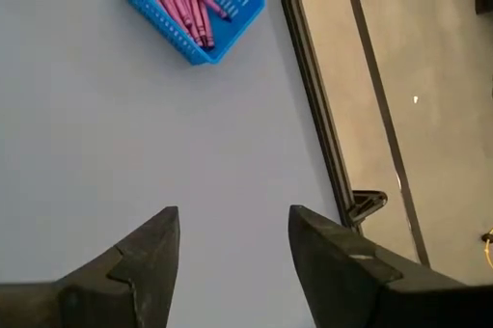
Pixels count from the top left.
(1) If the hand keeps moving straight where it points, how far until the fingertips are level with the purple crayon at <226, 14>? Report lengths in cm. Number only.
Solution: 35.7
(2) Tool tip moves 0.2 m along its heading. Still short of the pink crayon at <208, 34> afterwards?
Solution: Yes
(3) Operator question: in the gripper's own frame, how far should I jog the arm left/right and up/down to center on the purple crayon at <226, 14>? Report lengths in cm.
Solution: right: 1.6 / up: 10.6
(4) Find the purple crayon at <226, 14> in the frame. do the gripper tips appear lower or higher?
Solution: Lower
